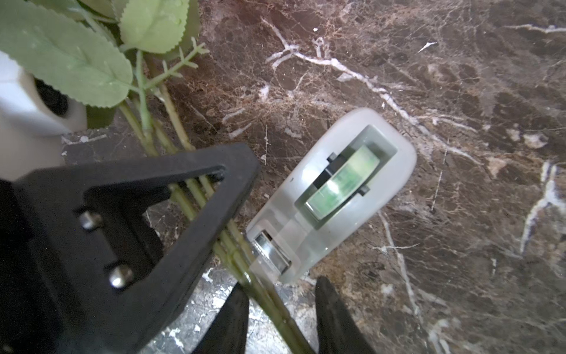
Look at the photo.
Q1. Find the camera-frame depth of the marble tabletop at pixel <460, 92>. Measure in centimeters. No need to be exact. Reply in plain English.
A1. It's 17 cm away.

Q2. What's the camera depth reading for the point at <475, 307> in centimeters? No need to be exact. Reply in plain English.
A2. 14 cm.

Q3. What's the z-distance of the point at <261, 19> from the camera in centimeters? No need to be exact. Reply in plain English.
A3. 20 cm.

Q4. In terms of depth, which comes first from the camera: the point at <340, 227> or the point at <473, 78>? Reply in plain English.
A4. Going with the point at <340, 227>.

